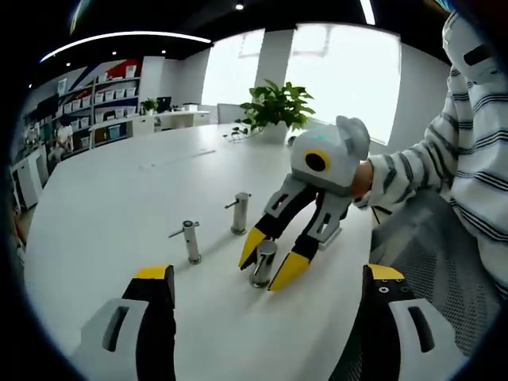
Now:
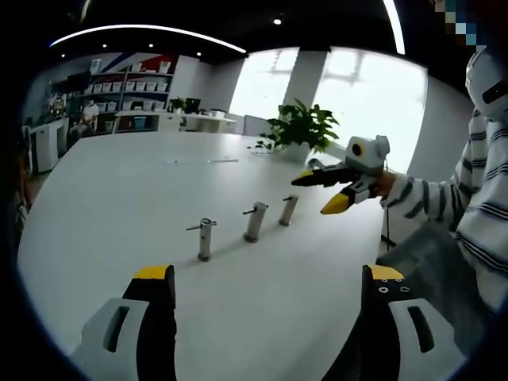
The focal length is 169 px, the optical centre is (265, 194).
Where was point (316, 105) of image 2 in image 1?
[288, 83]
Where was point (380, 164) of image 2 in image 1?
moved
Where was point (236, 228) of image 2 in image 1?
[222, 222]
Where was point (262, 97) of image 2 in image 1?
[232, 83]
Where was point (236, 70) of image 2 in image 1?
[203, 61]
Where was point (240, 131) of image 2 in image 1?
[215, 120]
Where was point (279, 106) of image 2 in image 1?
[251, 89]
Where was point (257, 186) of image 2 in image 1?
[238, 174]
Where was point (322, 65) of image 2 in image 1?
[290, 43]
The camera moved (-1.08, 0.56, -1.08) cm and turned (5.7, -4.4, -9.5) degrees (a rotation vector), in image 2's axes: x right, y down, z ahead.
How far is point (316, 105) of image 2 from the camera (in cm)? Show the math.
Match in image 1: (288, 83)
Lens distortion: too large to triangulate
Estimated depth ≈ 83.9 cm
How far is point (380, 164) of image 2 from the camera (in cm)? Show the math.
Match in image 1: it moved, so can't triangulate
Estimated depth ≈ 24.9 cm
